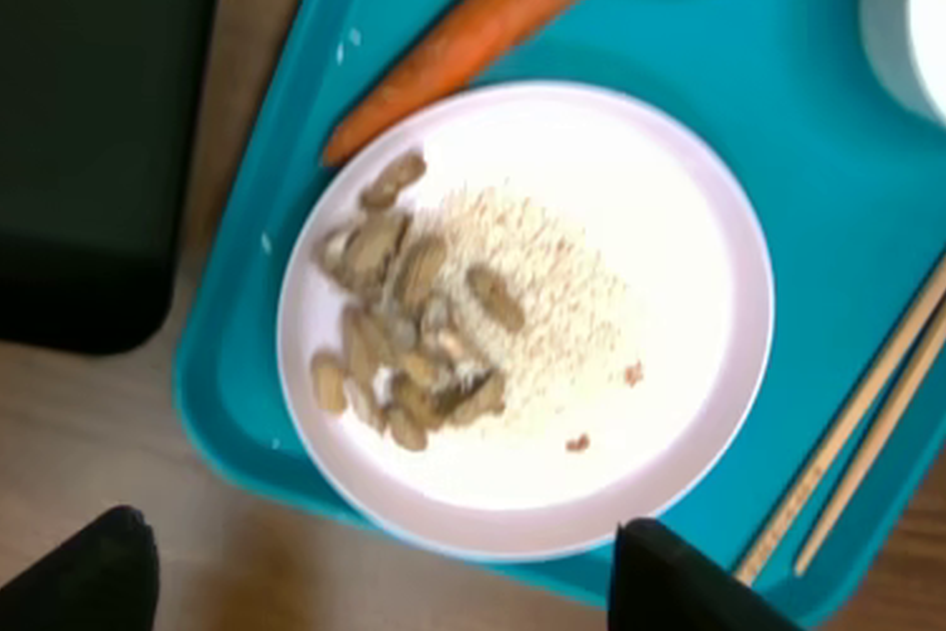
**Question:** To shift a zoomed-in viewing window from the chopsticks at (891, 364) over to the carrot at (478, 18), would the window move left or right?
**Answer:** left

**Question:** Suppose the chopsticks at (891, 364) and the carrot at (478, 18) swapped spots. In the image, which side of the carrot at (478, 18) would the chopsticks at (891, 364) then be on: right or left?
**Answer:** left

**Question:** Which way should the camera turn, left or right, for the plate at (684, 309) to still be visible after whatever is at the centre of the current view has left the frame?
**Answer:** right

